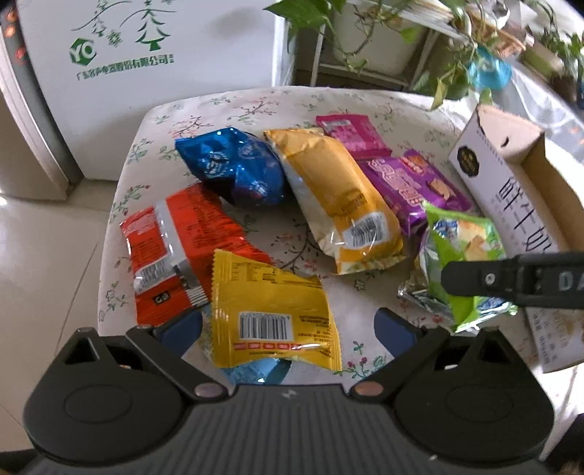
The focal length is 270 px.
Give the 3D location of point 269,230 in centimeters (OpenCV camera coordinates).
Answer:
(-1.4, -1.2, 21.1)

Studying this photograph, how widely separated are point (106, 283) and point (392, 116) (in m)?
0.394

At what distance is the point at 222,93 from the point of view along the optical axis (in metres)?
0.343

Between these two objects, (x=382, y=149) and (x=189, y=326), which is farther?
(x=382, y=149)

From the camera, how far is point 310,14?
0.216m

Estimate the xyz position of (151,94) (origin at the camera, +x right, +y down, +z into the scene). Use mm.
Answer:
(-228, -249, 358)

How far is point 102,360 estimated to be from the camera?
6.1 centimetres

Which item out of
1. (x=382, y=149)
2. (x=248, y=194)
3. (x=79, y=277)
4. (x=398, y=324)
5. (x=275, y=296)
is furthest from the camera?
(x=79, y=277)

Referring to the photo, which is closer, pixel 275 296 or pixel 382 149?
pixel 275 296

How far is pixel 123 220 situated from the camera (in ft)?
0.683

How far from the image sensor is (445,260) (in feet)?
0.458

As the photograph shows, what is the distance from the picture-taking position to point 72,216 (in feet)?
1.738

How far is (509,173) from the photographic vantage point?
0.191 m

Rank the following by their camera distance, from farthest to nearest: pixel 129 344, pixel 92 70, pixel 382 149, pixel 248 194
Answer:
pixel 92 70, pixel 382 149, pixel 248 194, pixel 129 344

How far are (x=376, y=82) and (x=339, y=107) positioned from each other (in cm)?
44.4

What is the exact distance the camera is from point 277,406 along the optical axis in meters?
0.054

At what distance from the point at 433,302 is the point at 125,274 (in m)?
0.224

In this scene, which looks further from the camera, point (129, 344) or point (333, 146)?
point (333, 146)

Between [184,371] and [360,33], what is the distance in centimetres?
67.1

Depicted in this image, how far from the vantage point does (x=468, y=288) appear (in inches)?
4.45

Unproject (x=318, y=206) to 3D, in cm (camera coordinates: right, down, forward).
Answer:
(2.0, -2.5, 17.6)

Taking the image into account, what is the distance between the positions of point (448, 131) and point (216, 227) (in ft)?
1.224

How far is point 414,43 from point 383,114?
0.326 meters
